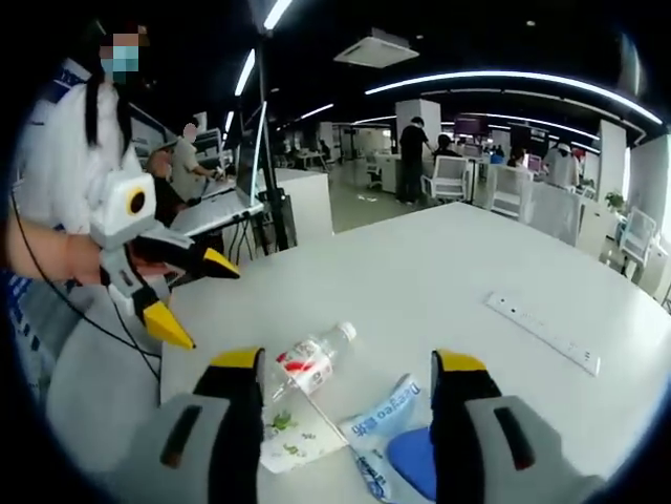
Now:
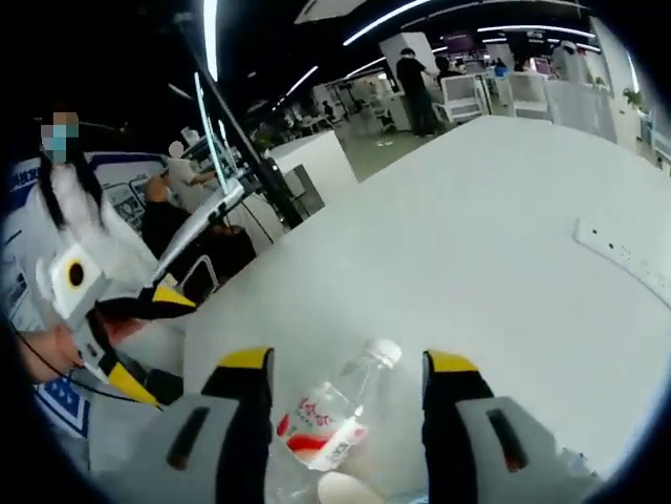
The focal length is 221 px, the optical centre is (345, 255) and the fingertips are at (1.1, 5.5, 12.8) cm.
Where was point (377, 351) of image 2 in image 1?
[344, 327]
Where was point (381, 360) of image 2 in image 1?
[345, 333]
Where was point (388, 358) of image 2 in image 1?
[349, 333]
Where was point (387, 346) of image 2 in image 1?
[349, 327]
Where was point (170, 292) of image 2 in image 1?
[218, 256]
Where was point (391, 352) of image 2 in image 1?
[351, 330]
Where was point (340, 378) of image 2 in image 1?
[321, 336]
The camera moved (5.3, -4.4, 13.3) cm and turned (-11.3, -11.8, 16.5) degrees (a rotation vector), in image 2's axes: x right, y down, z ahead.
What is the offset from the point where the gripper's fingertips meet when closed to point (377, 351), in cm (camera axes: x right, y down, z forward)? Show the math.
Match in image 1: (344, 327)
Lens distortion: small
With the camera's turn undone = (344, 327) rotated by (11.3, 11.8, -16.5) degrees = (403, 274)
Disparity in y = 274 − 351 = -77 px
Pixels from centre = 274 − 255 = 19 px
Depth = (focal length × move down − pixels from centre × move ahead) ÷ disparity = (221 × (-4.4) − 19 × 13.3) ÷ (-77) = (-972.4 − 252.7) ÷ (-77) = -1225.1 ÷ (-77) = 15.9 cm
Right of the camera ≈ 2.5 cm
Down from the camera ≈ 7.4 cm
Offset = (right, down, depth) − fingertips = (2.5, 7.4, 15.9) − (1.1, 5.5, 12.8) = (1.4, 1.9, 3.1) cm
Between the fingers? no
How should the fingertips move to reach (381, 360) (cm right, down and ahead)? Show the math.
Match in image 1: (345, 333)
Lens distortion: small
With the camera's turn undone = (345, 333) rotated by (11.3, 11.8, -16.5) degrees = (405, 279)
Disparity in y = 279 − 360 = -81 px
Pixels from centre = 279 − 255 = 24 px
Depth = (focal length × move down − pixels from centre × move ahead) ÷ disparity = (221 × (-4.4) − 24 × 13.3) ÷ (-81) = (-972.4 − 319.2) ÷ (-81) = -1291.6 ÷ (-81) = 15.9 cm
Right of the camera ≈ 2.8 cm
Down from the camera ≈ 8.3 cm
Offset = (right, down, depth) − fingertips = (2.8, 8.3, 15.9) − (1.1, 5.5, 12.8) = (1.7, 2.8, 3.1) cm
Between the fingers? no
